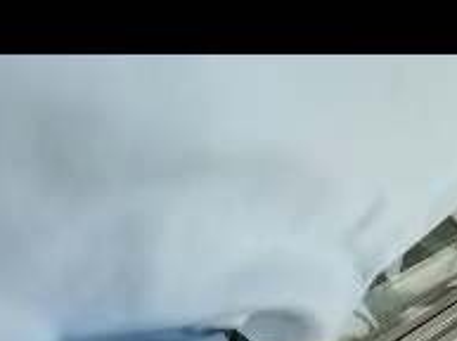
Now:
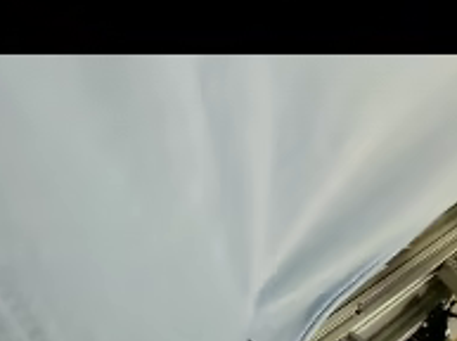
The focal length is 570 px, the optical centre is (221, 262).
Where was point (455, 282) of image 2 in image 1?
out of view
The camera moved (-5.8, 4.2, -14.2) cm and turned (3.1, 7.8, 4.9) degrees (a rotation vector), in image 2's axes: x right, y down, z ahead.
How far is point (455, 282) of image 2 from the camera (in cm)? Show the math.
Match in image 1: out of view, so can't triangulate
Depth ≈ 54.0 cm
